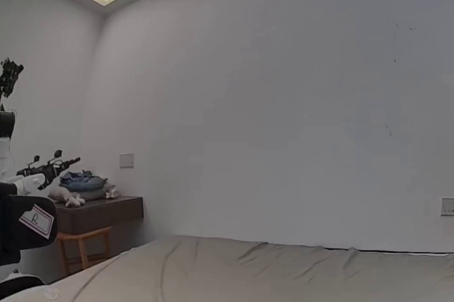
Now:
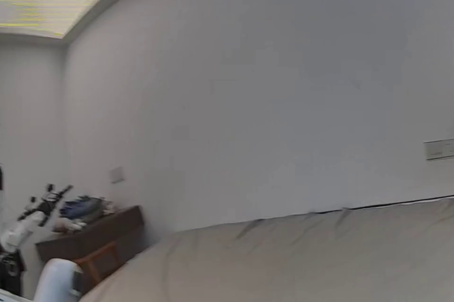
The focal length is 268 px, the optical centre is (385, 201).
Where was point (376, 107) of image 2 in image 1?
[402, 156]
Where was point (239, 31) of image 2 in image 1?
[282, 51]
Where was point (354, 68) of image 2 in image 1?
[387, 114]
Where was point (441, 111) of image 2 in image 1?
out of view
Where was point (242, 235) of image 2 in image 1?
[246, 254]
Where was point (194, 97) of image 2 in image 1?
[224, 105]
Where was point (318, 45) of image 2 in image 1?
[357, 84]
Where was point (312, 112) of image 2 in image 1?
[339, 148]
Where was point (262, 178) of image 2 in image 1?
[276, 202]
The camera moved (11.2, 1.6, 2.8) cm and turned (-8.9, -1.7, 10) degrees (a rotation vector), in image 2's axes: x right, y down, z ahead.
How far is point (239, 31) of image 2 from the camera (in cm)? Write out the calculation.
Match in image 1: (282, 51)
Lens distortion: too large to triangulate
Depth by eye ≈ 114.3 cm
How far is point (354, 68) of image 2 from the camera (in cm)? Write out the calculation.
Match in image 1: (387, 114)
Lens distortion: too large to triangulate
Depth by eye ≈ 126.1 cm
